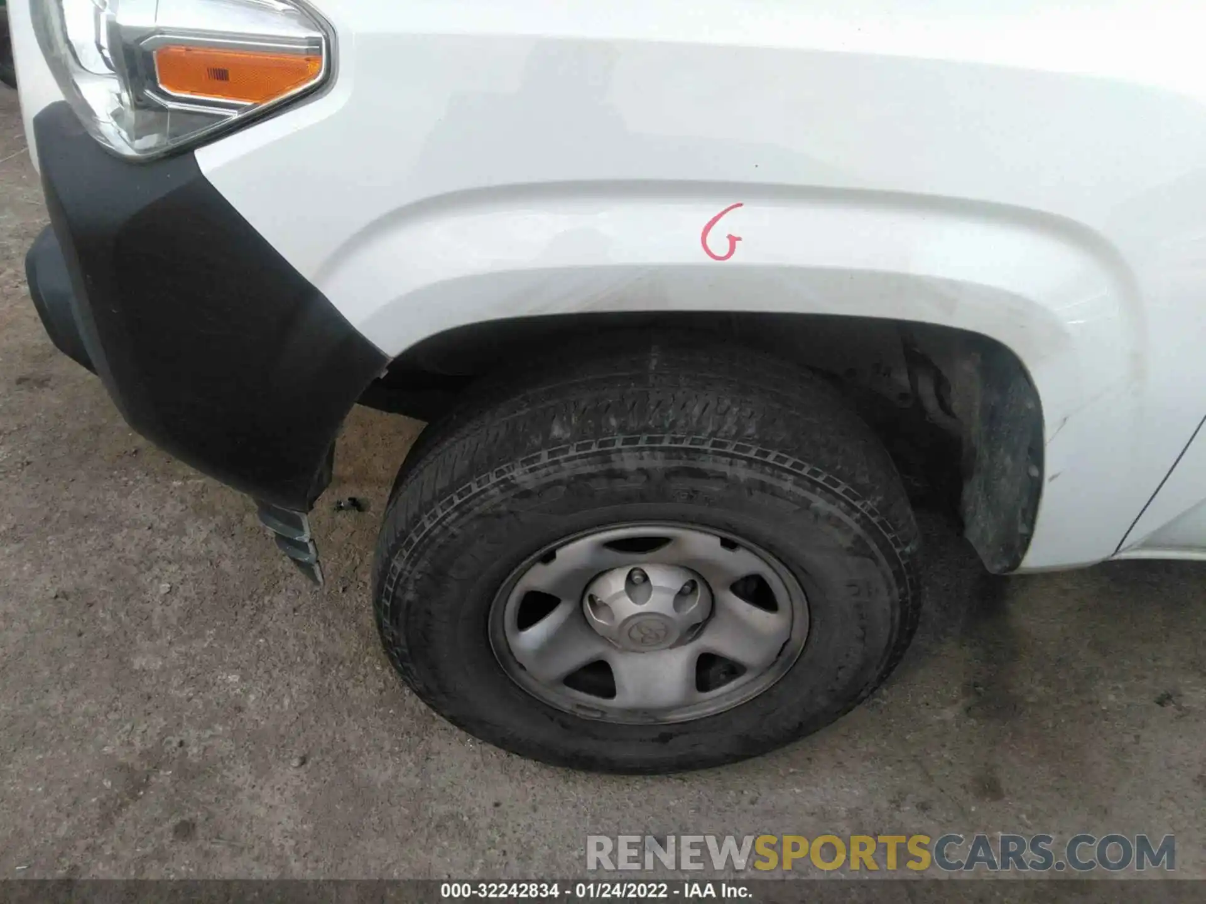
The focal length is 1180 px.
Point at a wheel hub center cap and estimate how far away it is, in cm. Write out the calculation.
Pixel: (648, 606)
Opposite edges: (583, 609), (710, 604)
Size in the image = sqrt((710 - 583)^2 + (609 - 604)^2) = 127 px
Actual size ≈ 18.2 cm
Distance = focal length * actual size / size in the image = 1180 * 18.2 / 127 = 169.1 cm
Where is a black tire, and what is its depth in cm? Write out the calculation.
Pixel: (649, 470)
Opposite edges: (379, 557), (909, 518)
Size in the image = sqrt((909 - 379)^2 + (557 - 518)^2) = 531 px
Actual size ≈ 69.9 cm
Distance = focal length * actual size / size in the image = 1180 * 69.9 / 531 = 155.3 cm
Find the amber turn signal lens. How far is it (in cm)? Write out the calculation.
Pixel: (233, 73)
Opposite edges: (156, 70), (318, 75)
Size in the image = sqrt((318 - 156)^2 + (75 - 70)^2) = 162 px
Actual size ≈ 17.8 cm
Distance = focal length * actual size / size in the image = 1180 * 17.8 / 162 = 129.7 cm
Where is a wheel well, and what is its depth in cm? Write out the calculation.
Pixel: (877, 370)
Opposite edges: (399, 356), (1041, 437)
Size in the image = sqrt((1041 - 399)^2 + (437 - 356)^2) = 647 px
Actual size ≈ 92.8 cm
Distance = focal length * actual size / size in the image = 1180 * 92.8 / 647 = 169.2 cm
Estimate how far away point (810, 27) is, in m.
1.265
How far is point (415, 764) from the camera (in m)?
1.899
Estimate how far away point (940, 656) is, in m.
2.054
